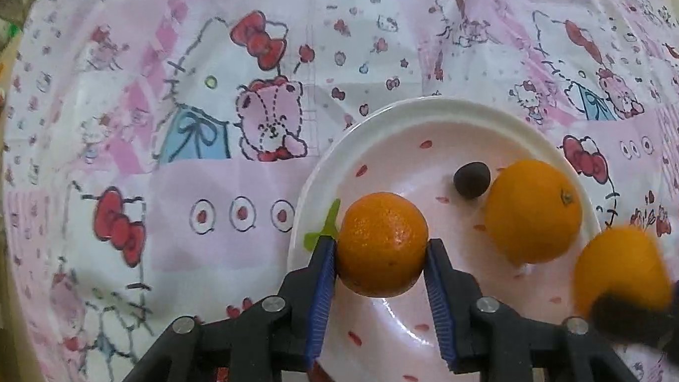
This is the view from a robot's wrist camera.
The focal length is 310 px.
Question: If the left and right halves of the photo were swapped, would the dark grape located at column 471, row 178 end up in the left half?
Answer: Yes

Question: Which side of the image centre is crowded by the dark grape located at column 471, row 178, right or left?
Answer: Right

